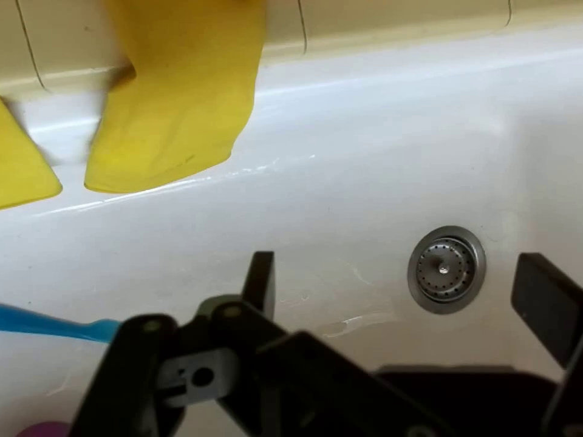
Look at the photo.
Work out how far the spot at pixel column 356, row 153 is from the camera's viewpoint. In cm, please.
Roughly 49.0 cm
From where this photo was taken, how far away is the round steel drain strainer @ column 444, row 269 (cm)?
Roughly 55.2 cm
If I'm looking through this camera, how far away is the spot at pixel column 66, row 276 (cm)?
Roughly 43.4 cm
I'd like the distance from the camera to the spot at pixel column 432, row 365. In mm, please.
Roughly 555 mm
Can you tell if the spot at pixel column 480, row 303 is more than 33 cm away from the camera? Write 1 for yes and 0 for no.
1
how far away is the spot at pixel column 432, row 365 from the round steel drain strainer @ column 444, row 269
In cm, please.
Roughly 12.2 cm
